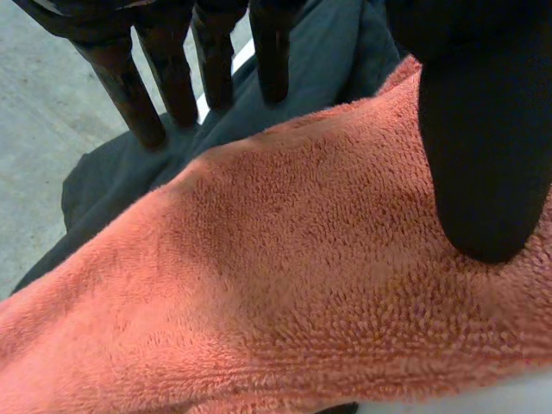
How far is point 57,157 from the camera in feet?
1.733

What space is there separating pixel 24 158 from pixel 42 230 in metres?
0.111

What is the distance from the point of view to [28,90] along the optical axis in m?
0.503

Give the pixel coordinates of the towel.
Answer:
(302, 285)

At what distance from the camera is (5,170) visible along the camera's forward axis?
0.486 m

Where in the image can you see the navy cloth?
[310,70]

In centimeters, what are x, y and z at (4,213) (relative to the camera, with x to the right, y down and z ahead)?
(-39.4, 0.5, 48.6)

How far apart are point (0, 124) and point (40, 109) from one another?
0.056 m

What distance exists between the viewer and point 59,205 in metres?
0.530

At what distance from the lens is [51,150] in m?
0.523

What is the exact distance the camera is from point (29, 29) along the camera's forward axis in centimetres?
50.5

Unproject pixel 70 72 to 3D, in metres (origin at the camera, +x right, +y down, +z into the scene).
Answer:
(-0.332, -0.221, 0.539)

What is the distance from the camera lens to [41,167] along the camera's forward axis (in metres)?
0.514

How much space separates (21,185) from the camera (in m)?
0.498
